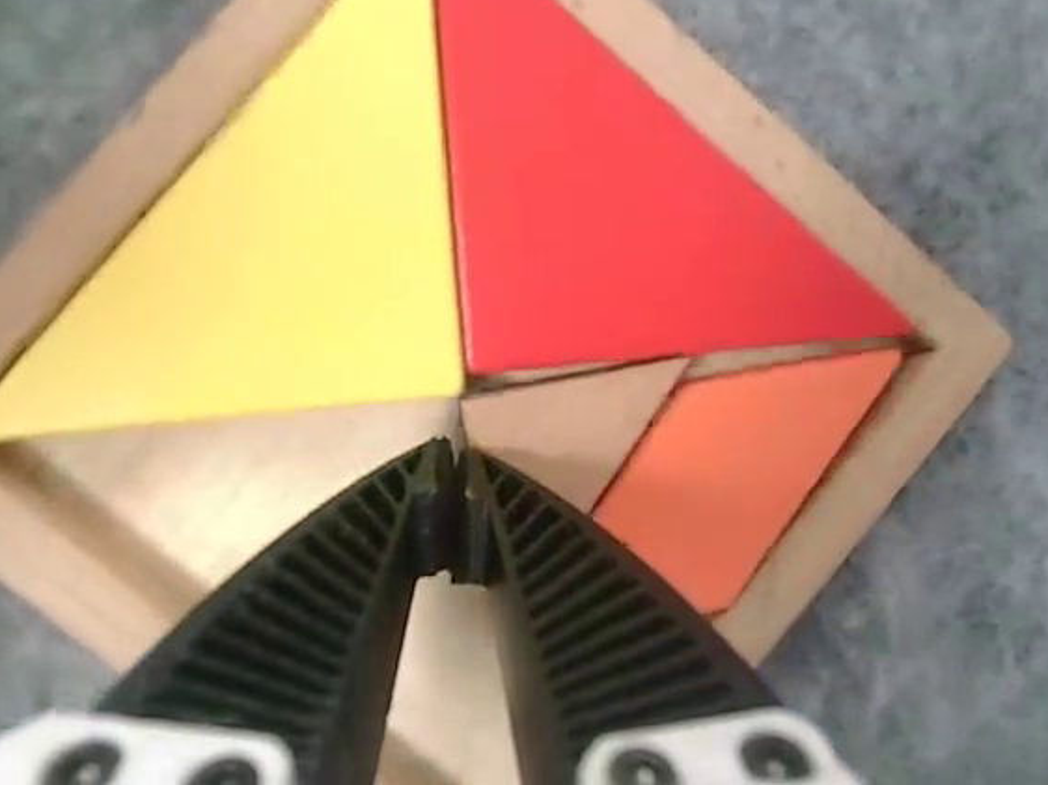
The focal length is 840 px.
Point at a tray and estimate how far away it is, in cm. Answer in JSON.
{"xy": [953, 394], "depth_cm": 13.2}
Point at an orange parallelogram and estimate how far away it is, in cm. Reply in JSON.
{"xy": [739, 459], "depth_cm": 12.8}
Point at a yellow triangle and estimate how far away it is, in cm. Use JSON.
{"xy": [282, 263], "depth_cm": 12.1}
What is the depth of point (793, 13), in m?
0.14
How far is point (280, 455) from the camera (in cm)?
12.8
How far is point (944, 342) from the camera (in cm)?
13.1
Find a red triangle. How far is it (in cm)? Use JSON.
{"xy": [597, 206], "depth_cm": 12.5}
